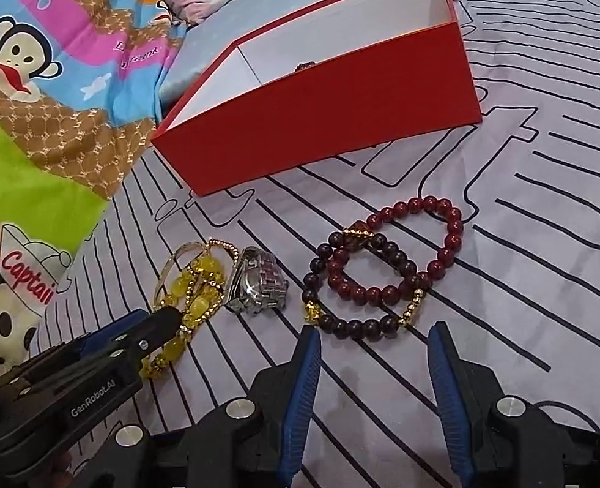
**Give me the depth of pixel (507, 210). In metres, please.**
0.157 metres

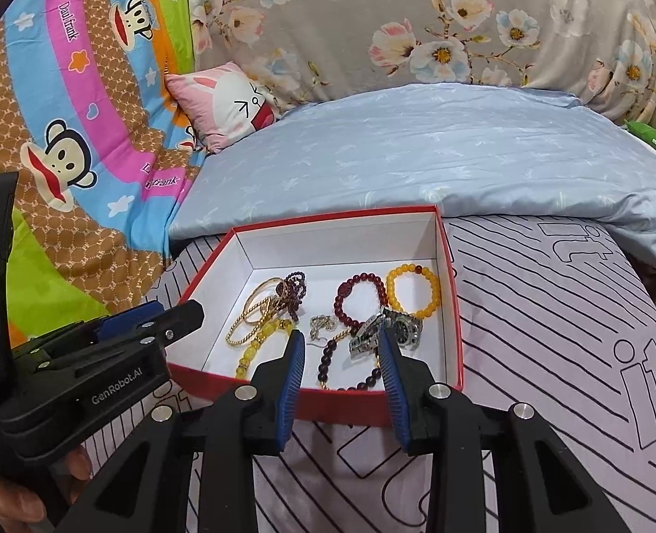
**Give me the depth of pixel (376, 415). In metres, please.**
0.156 metres

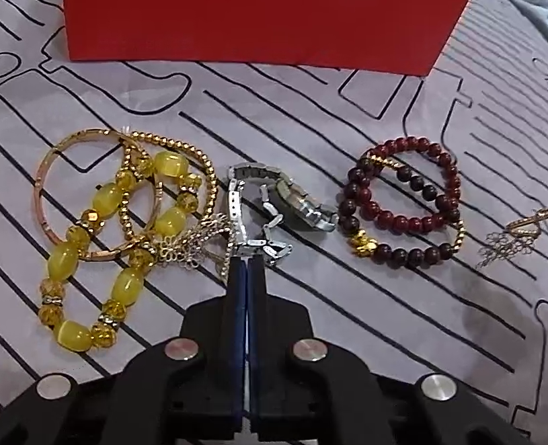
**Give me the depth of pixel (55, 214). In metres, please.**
0.152 metres

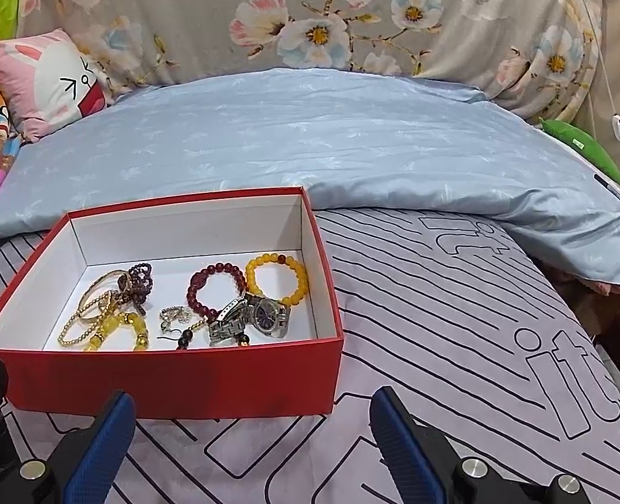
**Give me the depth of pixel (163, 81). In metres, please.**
1.020 metres

